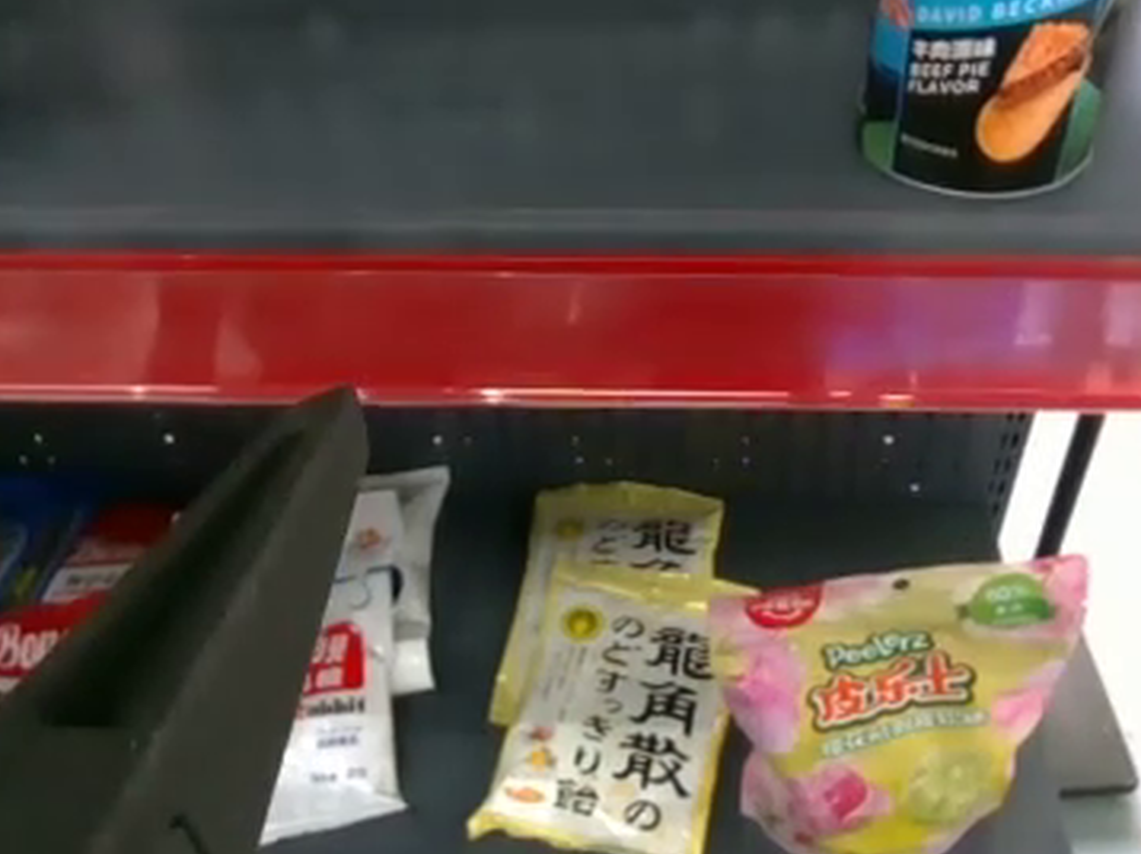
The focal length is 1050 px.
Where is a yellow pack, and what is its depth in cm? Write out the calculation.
Location: (610, 750)
Opposite edges: (584, 850), (640, 575)
Size in pixels = √((640 − 584)² + (850 − 575)²) = 281 px
Physical size ≈ 17.8 cm
Depth = focal length × physical size / size in pixels = 1050 × 17.8 / 281 = 66.5 cm
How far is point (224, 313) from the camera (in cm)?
26.8
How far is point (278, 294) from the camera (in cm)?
26.5
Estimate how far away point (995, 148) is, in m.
0.27
